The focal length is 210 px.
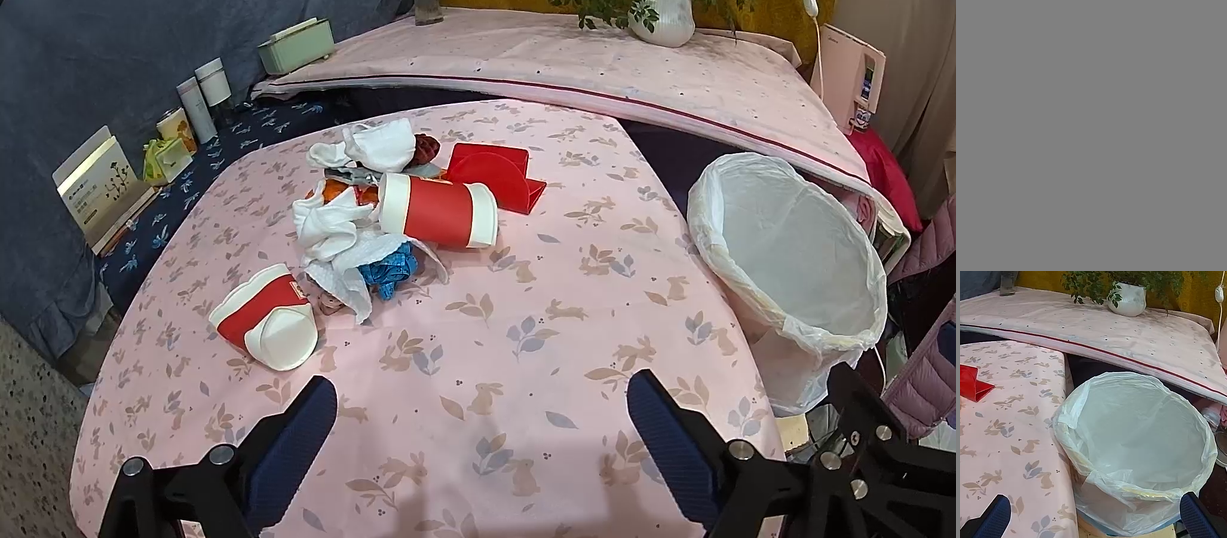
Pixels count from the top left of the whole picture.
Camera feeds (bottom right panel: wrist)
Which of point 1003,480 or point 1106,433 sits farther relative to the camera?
point 1106,433

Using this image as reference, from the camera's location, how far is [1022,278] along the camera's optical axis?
1142mm

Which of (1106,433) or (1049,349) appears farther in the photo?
(1049,349)

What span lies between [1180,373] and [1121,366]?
0.134 meters

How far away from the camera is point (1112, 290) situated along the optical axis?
2.437 ft

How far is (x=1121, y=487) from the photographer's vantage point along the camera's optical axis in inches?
8.32

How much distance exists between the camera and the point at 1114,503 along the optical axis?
0.737ft

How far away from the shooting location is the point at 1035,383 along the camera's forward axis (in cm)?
38.0

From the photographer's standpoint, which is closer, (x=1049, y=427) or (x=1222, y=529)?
(x=1222, y=529)

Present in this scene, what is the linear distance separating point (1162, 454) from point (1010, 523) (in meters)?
0.339

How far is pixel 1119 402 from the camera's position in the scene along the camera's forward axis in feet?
1.378

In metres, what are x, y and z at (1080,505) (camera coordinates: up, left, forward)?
(-0.137, 0.018, 0.263)

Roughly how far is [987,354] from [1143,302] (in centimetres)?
61.7

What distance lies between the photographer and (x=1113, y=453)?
0.481 metres

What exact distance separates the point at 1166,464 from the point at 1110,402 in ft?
0.579

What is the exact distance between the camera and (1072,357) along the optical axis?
0.637m

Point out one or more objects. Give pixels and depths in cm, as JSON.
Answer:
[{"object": "bin liner", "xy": [1132, 434], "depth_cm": 46.0}]

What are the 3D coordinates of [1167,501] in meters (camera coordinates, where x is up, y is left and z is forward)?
(-0.109, -0.086, 0.212)
